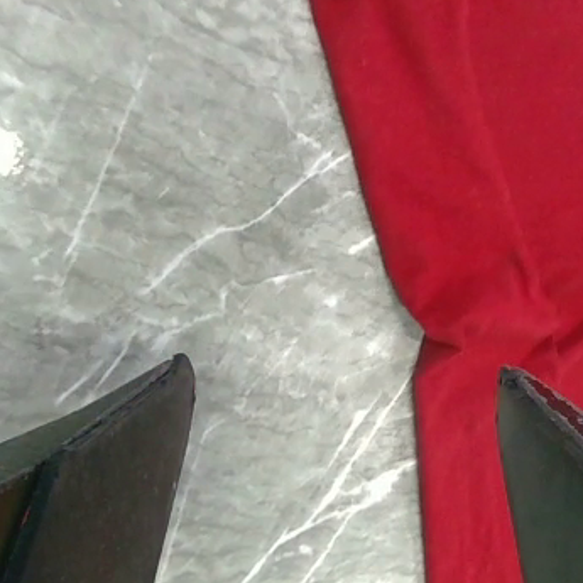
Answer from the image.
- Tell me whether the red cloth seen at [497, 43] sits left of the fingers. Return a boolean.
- False
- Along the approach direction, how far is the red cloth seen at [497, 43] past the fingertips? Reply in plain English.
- Along where the gripper points, the separation between its tips and the red cloth seen at [497, 43] is 25 cm.
